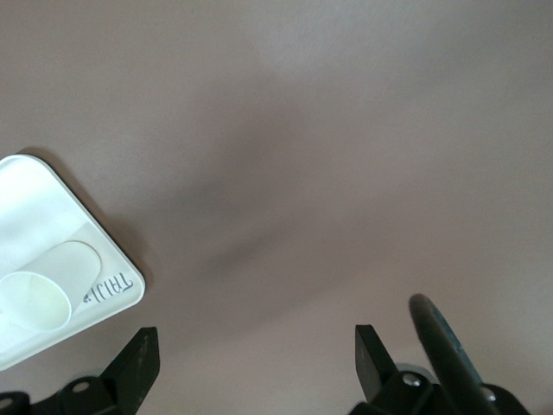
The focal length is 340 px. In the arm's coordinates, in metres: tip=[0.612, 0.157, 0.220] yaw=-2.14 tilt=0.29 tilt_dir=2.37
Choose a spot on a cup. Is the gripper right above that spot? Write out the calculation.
Cup: pixel (41, 294)
Spot straight below the gripper: (278, 183)
Error right in the picture ~ -0.259 m
Error up in the picture ~ -0.107 m
Picture right, in the arm's axes = (cos(yaw), sin(yaw)) = (cos(-2.14), sin(-2.14)) = (-0.539, -0.842)
Picture up, in the arm's axes = (-sin(yaw), cos(yaw)) = (0.842, -0.539)
Move = error right * picture right + error up * picture up = -0.259 * (-0.539, -0.842) + (-0.107) * (0.842, -0.539) = (0.050, 0.276) m
Goal = tip + move = (0.612, 0.157) + (0.050, 0.276) = (0.662, 0.433) m
Distance to move = sqrt(0.050**2 + 0.276**2) = 0.280 m
Lined up (within 0.02 m)? 0.280 >= 0.02, so no
